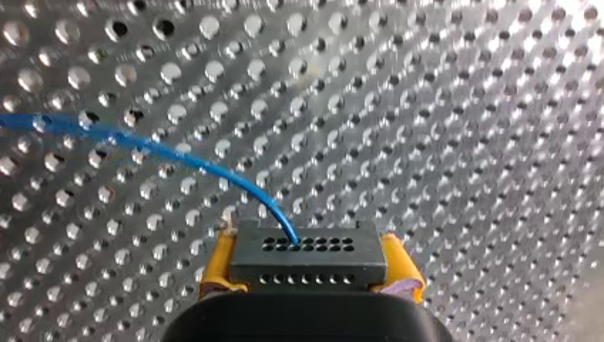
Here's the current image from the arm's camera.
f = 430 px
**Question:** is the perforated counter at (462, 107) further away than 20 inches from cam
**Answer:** No.

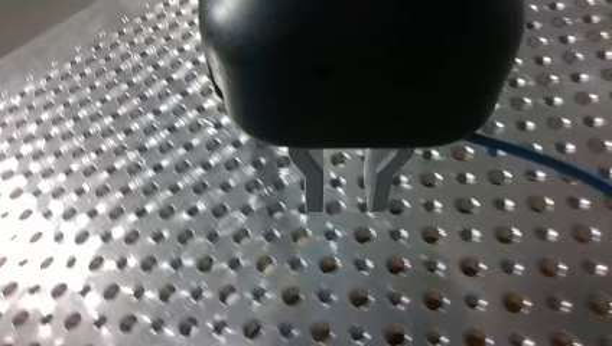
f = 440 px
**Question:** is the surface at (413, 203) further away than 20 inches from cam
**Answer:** No.

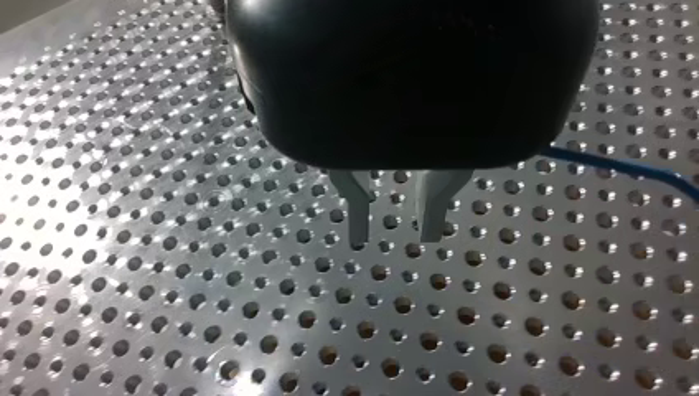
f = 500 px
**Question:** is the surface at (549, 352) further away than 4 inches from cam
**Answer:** Yes.

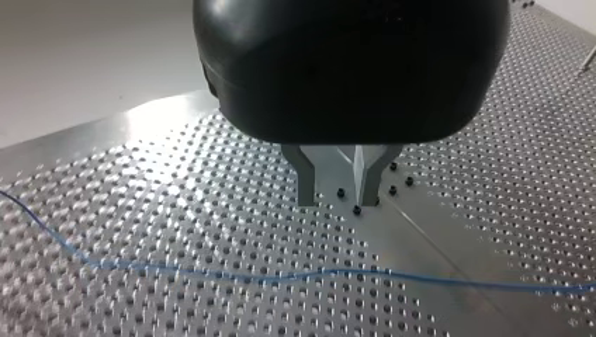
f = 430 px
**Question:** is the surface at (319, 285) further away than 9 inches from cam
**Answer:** Yes.

